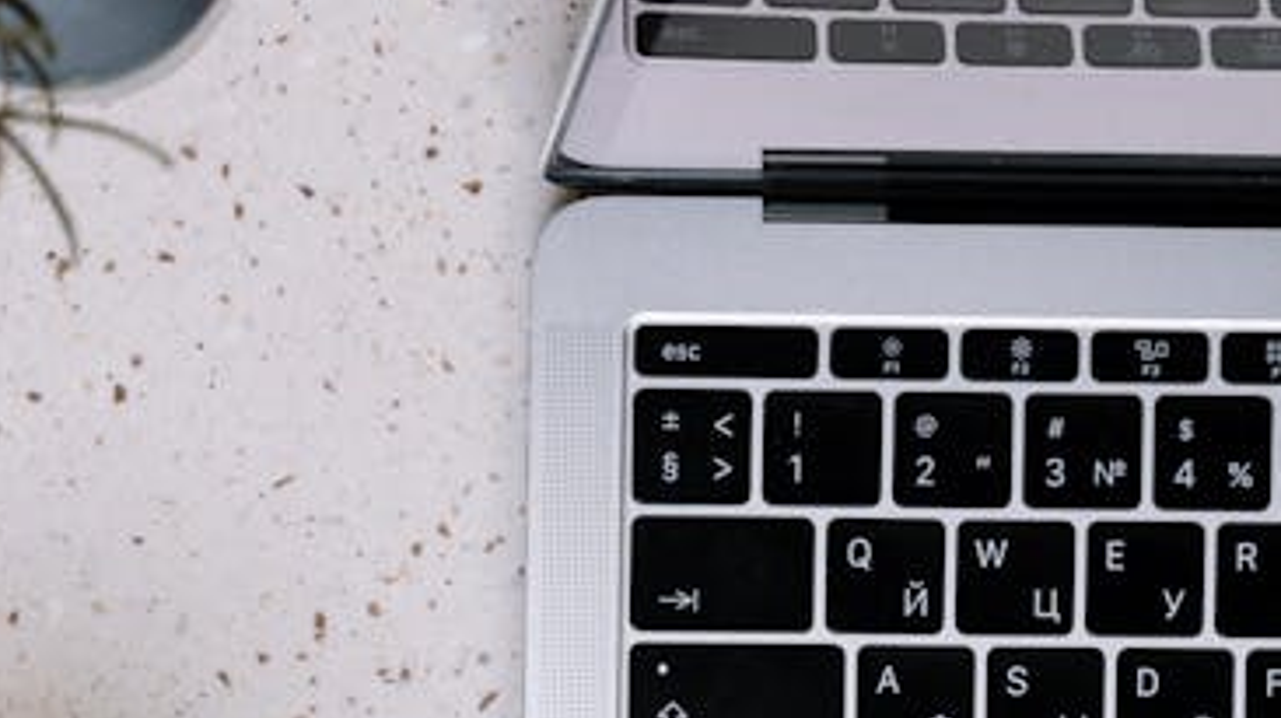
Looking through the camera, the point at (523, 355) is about 22 in away.
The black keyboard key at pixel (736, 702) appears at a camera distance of 22 in.
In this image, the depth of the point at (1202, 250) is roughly 22 in.
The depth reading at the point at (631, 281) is 22 in.
